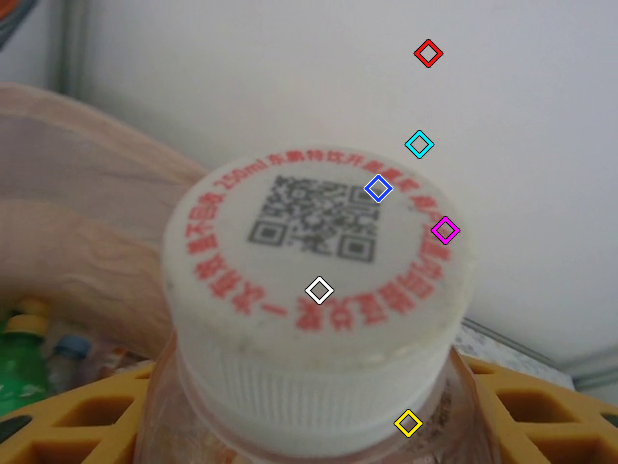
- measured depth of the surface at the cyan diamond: 22.0 inches.
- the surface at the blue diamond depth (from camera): 2.8 inches.
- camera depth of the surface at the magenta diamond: 2.5 inches.
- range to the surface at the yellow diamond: 2.5 inches.
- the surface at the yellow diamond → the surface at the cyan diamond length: 21.4 inches.
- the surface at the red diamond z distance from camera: 18.3 inches.
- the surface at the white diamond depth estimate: 2.1 inches.
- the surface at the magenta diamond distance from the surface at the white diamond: 1.0 inches.
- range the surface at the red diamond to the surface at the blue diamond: 18.5 inches.
